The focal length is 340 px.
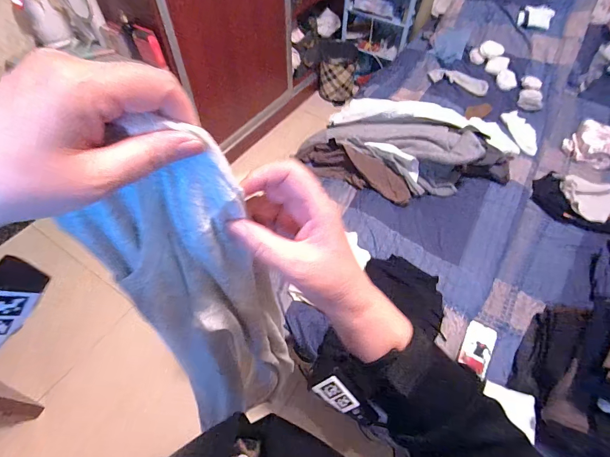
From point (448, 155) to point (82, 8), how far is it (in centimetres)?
149.5

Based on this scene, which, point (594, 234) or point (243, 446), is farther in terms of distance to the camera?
point (594, 234)

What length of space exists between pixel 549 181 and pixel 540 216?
0.190m

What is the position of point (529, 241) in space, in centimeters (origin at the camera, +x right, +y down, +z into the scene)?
(71.0, 4.0, 107.6)

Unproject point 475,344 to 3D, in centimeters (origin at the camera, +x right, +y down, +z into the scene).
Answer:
(43.9, 30.1, 88.0)

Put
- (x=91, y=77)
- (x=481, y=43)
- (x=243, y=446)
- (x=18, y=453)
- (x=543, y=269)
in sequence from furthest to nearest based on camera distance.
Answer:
(x=481, y=43) > (x=18, y=453) > (x=543, y=269) > (x=243, y=446) > (x=91, y=77)

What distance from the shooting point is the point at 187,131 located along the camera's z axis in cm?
19.6

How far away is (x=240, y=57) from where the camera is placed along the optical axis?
1756 mm

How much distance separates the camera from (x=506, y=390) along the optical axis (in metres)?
0.809

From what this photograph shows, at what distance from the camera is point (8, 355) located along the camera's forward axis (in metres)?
1.263

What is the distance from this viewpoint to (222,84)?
177.2 cm

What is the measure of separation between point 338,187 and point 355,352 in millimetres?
931

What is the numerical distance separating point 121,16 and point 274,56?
82.4cm

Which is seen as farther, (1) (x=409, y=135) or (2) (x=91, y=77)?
(1) (x=409, y=135)

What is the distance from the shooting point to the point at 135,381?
141.7cm

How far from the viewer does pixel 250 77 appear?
1875 millimetres

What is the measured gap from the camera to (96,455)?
1.322 metres

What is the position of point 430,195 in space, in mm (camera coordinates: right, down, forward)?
(417, -109, 1132)

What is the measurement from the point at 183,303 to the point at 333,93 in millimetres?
2294

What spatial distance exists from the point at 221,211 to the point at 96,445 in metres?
1.576

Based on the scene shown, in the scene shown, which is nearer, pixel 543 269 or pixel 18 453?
pixel 543 269

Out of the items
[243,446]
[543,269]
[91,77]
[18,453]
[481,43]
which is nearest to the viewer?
[91,77]

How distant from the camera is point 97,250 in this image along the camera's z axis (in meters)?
0.234
